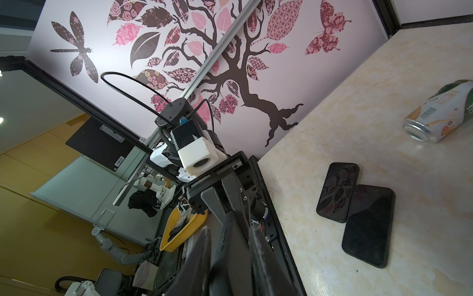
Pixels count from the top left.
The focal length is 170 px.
The actual length of the phone at column 365, row 242 is close to 15 cm.
The phone at column 365, row 242 is at a depth of 33 cm.
